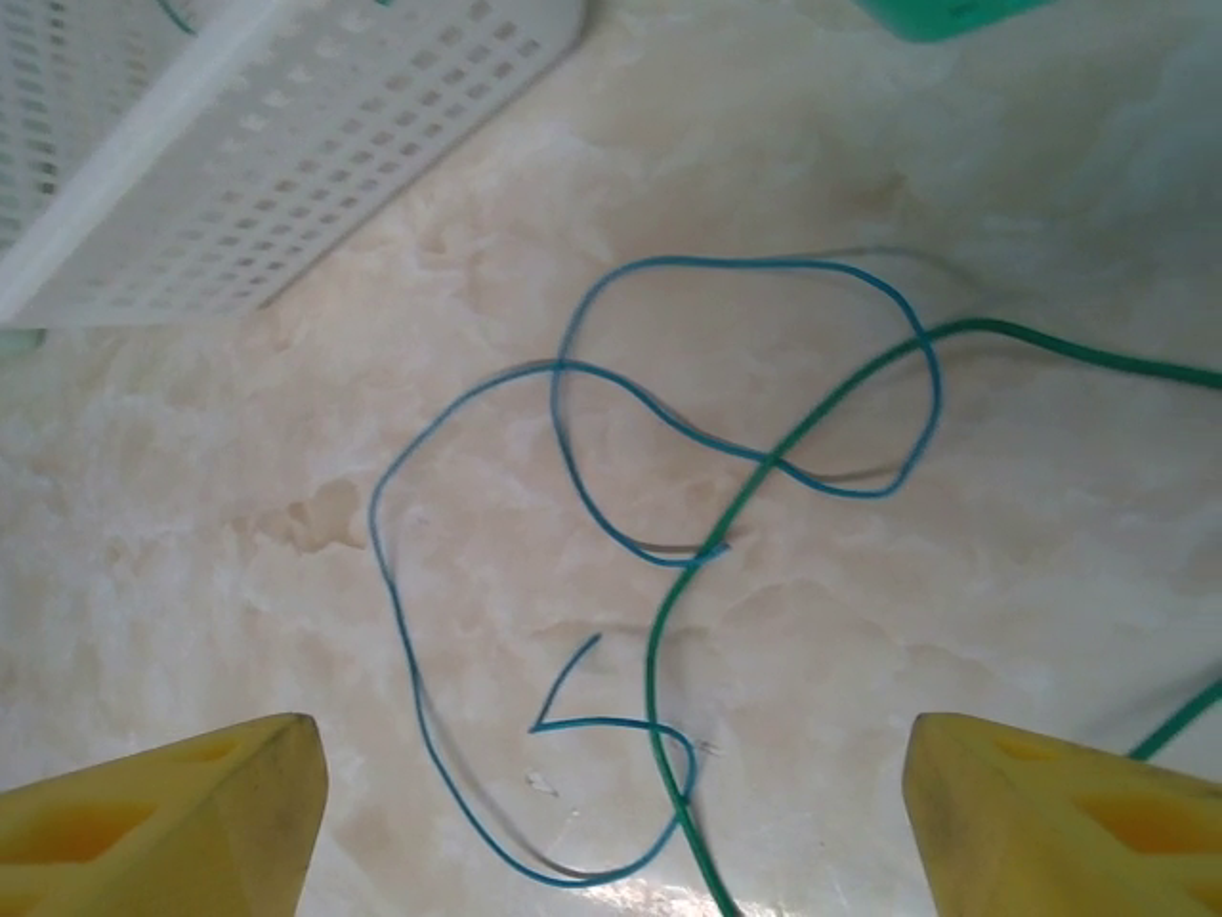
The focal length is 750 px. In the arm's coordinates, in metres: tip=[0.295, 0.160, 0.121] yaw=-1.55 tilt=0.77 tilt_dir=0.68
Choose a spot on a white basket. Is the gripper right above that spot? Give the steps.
White basket: at (226, 153)
Going straight down, the gripper lands at: (840, 658)
Offset right in the image ≈ -0.139 m
Offset up in the image ≈ 0.137 m
Image right, in the arm's axes = (cos(yaw), sin(yaw)) = (cos(-1.55), sin(-1.55)) = (0.021, -1.000)
Image up, in the arm's axes = (-sin(yaw), cos(yaw)) = (1.000, 0.021)
Move = offset right × image right + offset up × image up = -0.139 × (0.021, -1.000) + 0.137 × (1.000, 0.021) = (0.134, 0.142) m
Goal = tip + move = (0.295, 0.160) + (0.134, 0.142) = (0.429, 0.302) m
Distance to move = √(0.134² + 0.142²) = 0.195 m
Lined up (within 0.02 m)? 0.195 ≥ 0.02, so no
